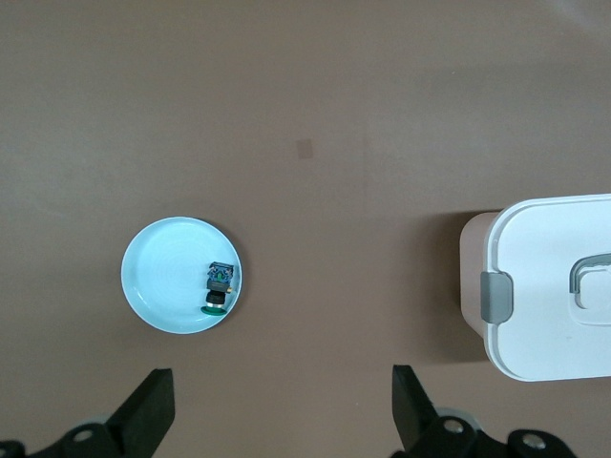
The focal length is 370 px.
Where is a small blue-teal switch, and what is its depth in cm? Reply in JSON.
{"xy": [221, 283], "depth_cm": 56.2}
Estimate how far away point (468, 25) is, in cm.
57.4
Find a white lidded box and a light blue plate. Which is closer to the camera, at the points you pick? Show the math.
White lidded box: at (554, 285), depth ≈ 46.3 cm
Light blue plate: at (162, 277), depth ≈ 58.6 cm
Depths: 46.3 < 58.6
Answer: white lidded box
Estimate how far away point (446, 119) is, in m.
0.586
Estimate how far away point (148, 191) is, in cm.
57.5
